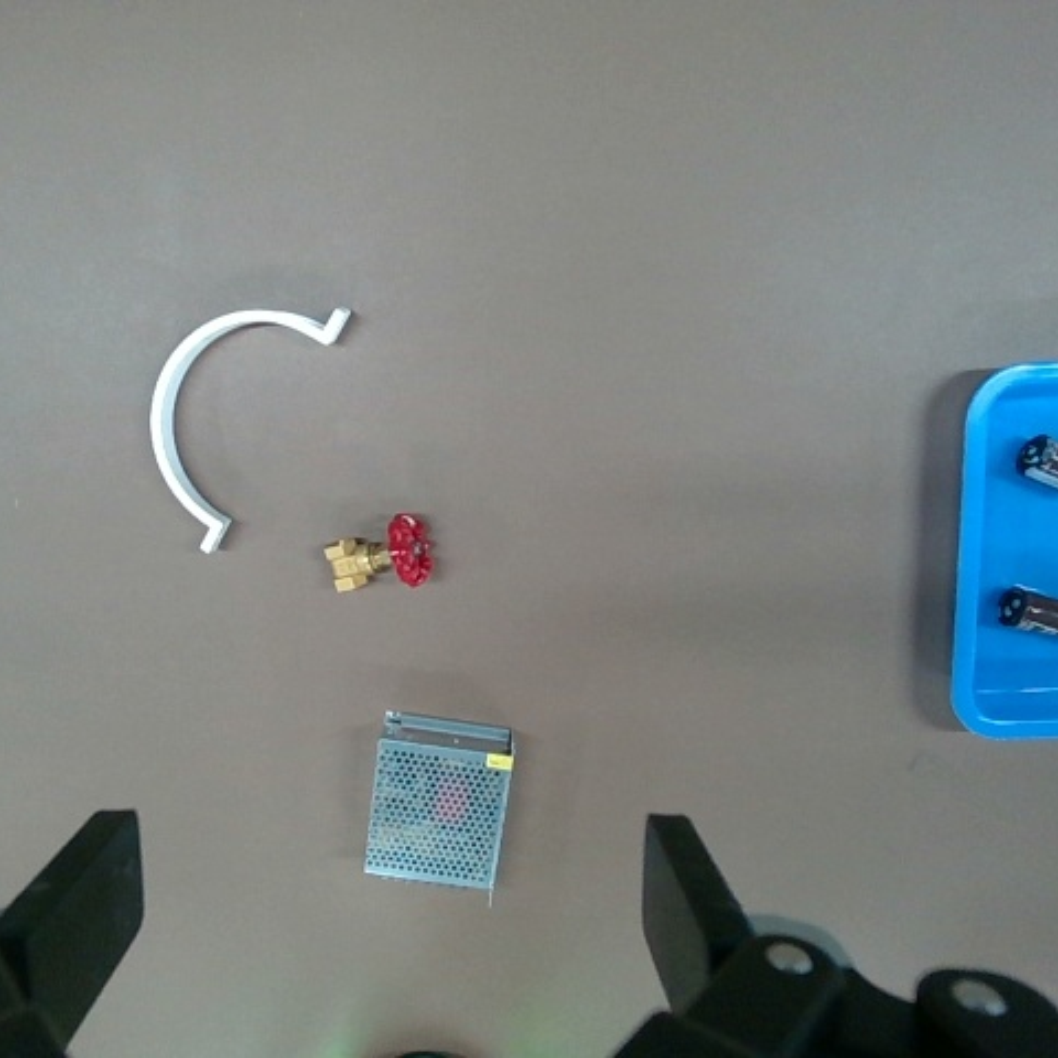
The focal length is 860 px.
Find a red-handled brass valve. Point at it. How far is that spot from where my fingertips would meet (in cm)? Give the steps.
Where the fingertips would meet: pixel (392, 861), depth ≈ 16.4 cm
Red-handled brass valve: pixel (358, 560), depth ≈ 61.2 cm
Forward = object depth - fingertip depth = 61.2 - 16.4 = 44.8 cm
Right of the fingertips ≈ -5.2 cm
Down from the fingertips ≈ -4.6 cm
Distance = √(forward² + right² + down²) = √(44.8² + (-5.2)² + (-4.6)²) = 45.3 cm
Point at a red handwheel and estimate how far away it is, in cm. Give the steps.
Location: (411, 541)
Edges: (406, 513), (414, 586)
Size in the image = √((414 - 406)² + (586 - 513)²) = 73 px
Real size ≈ 5.1 cm
Depth = focal length · real size / size in the image = 860 · 5.1 / 73 = 60.1 cm
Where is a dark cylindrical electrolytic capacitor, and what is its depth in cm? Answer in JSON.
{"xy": [1023, 607], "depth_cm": 59.1}
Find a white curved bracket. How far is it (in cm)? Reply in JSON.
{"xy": [166, 391], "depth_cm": 60.1}
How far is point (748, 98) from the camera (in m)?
0.567
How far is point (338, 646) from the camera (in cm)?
65.0
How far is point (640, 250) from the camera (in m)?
0.588
